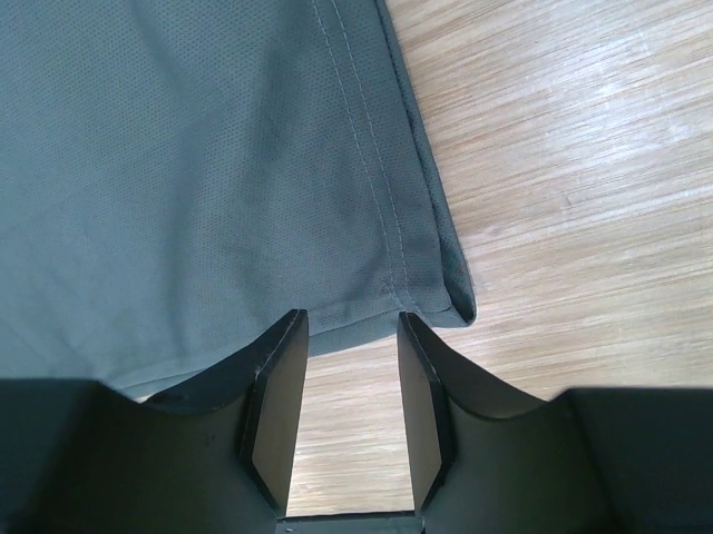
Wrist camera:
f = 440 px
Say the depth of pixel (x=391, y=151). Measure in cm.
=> 15.5
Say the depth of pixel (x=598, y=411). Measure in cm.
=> 3.4
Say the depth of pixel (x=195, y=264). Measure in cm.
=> 20.0
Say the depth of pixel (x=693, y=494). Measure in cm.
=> 3.0
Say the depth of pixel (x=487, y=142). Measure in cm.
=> 15.1
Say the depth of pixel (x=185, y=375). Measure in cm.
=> 23.1
